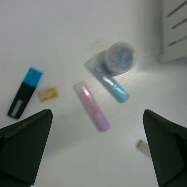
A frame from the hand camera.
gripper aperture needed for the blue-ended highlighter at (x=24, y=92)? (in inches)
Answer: 1.0in
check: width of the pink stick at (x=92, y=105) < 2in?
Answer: yes
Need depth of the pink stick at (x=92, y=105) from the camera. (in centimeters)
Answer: 32.2cm
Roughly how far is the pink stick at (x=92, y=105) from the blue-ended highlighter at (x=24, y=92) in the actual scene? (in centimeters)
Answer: 13.4cm
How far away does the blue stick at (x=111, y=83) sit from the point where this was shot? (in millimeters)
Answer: 324mm
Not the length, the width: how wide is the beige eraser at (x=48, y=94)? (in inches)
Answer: 0.9in
